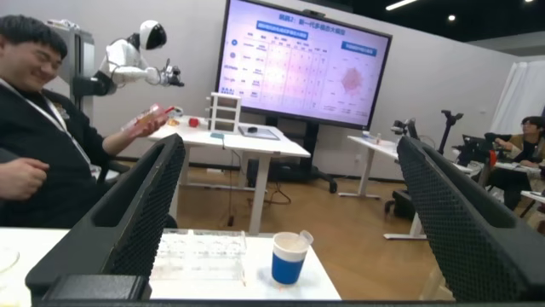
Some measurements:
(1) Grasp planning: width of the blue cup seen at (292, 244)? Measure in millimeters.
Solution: 65 mm.
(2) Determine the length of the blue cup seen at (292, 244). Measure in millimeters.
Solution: 104 mm.
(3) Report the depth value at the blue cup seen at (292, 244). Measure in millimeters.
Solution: 595 mm.
